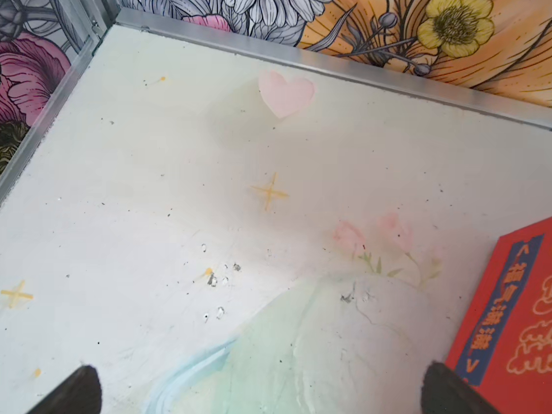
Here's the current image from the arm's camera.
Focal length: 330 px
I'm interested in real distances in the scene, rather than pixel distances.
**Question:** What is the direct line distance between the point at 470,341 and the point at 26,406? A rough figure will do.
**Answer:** 283 mm

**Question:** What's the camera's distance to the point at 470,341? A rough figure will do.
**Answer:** 216 mm

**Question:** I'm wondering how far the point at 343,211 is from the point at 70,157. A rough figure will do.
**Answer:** 228 mm

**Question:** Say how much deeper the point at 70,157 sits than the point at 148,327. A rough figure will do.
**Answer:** 43 mm

